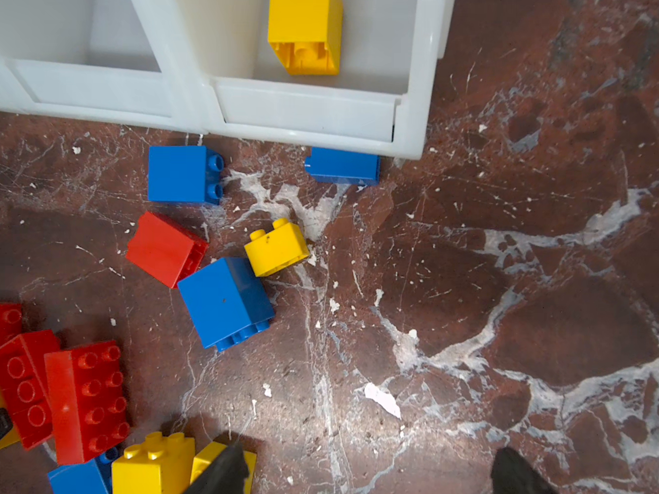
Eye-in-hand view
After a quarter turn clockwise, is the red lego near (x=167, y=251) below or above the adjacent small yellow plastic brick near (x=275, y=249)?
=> above
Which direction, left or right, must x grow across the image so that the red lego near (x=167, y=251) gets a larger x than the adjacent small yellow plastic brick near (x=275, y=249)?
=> left
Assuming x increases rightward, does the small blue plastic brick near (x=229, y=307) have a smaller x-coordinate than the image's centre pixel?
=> yes
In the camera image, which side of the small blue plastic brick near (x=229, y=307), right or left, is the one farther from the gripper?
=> left
